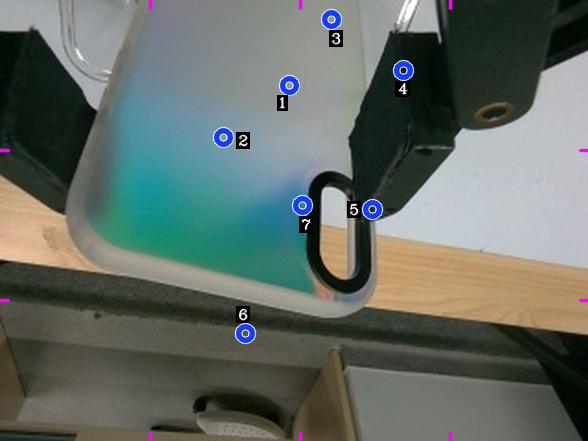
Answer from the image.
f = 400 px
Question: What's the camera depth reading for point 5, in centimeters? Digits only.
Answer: 9.1

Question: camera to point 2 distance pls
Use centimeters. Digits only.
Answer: 9.1

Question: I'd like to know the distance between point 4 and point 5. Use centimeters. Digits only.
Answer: 3.1

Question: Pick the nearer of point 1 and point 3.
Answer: point 1

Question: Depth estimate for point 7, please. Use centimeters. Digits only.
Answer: 9.4

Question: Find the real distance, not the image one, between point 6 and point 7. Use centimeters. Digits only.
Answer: 135.0

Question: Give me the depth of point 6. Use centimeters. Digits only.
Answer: 137.3

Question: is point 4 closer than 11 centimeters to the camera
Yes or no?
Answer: Yes

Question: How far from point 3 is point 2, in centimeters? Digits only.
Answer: 7.5

